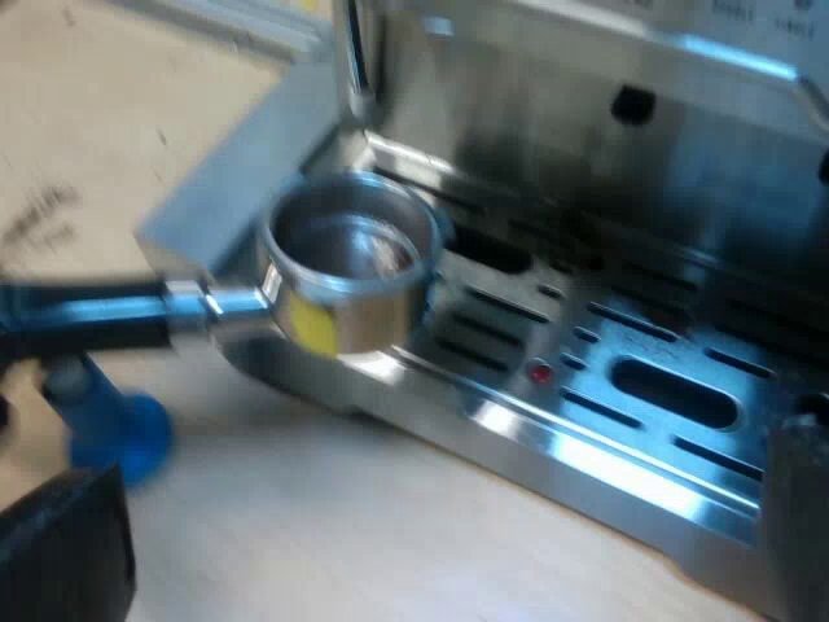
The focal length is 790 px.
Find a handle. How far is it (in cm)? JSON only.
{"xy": [97, 316], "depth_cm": 25.1}
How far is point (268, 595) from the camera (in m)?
0.357
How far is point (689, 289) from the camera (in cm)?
37.1
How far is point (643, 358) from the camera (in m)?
0.352
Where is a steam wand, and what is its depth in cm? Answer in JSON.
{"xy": [351, 58], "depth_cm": 38.5}
